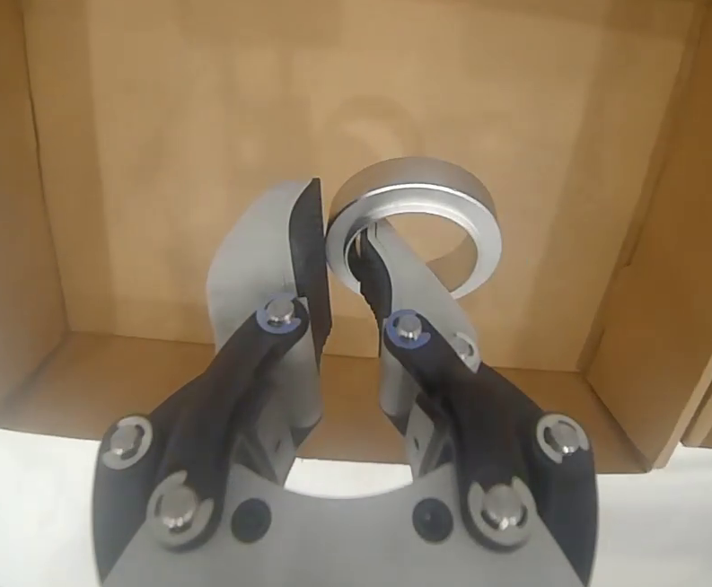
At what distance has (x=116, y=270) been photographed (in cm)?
22.6

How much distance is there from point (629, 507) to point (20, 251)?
415 millimetres

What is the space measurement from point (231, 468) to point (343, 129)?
16.2cm

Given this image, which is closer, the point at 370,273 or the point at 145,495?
the point at 145,495

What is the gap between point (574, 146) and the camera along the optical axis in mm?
199

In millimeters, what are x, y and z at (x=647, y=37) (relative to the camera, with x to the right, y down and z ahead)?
(133, -114, 175)

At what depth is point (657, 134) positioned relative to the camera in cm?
19.5

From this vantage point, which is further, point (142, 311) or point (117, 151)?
point (142, 311)

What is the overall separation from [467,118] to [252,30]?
0.106 m

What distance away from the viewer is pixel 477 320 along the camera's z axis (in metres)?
0.245

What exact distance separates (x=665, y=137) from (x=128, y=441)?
0.804ft

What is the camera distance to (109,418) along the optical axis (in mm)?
205

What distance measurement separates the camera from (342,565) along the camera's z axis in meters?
0.059

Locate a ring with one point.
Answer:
(414,179)

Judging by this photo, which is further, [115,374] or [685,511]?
[685,511]

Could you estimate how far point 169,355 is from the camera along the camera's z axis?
9.37 inches

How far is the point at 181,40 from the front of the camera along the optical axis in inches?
6.81

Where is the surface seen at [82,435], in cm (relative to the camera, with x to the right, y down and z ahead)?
(-12.2, 6.4, 19.8)
